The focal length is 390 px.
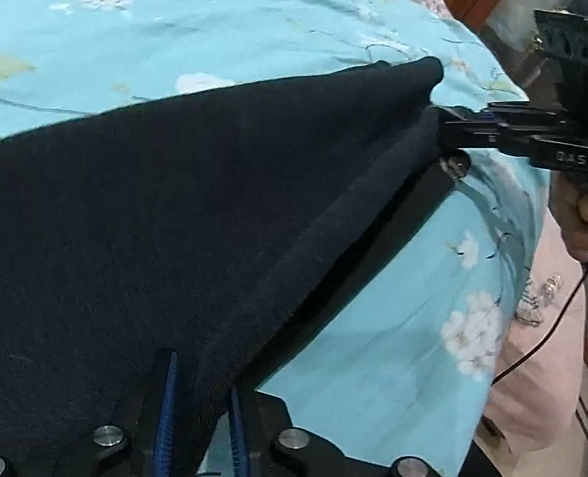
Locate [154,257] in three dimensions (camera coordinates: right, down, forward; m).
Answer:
(-0.048, 0.006, 0.128)

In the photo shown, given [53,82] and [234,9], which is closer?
[53,82]

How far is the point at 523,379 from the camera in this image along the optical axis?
1.102 m

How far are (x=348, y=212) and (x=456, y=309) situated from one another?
0.088 metres

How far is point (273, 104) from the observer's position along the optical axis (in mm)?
176

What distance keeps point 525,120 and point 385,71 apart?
0.099 meters

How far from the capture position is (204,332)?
125 mm

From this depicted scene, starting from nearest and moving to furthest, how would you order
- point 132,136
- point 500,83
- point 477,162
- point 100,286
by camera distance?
point 100,286, point 132,136, point 477,162, point 500,83

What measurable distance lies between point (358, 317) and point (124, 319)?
0.103 meters

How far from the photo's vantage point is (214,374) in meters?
0.117

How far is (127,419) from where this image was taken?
2.90 inches

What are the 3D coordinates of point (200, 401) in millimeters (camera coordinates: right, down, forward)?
(-27, 51, 111)

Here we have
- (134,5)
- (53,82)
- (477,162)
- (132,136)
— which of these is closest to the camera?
(132,136)

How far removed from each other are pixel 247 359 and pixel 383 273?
94mm

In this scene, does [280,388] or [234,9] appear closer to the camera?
[280,388]

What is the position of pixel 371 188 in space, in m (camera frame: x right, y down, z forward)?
(0.039, -0.025, 0.192)

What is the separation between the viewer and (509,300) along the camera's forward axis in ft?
0.779

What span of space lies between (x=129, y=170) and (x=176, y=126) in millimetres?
29

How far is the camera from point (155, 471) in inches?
2.41

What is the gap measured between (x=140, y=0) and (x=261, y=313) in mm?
250

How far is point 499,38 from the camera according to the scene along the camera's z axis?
5.806 feet

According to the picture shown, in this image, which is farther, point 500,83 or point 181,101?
point 500,83

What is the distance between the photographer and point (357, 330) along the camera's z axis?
16.9 cm
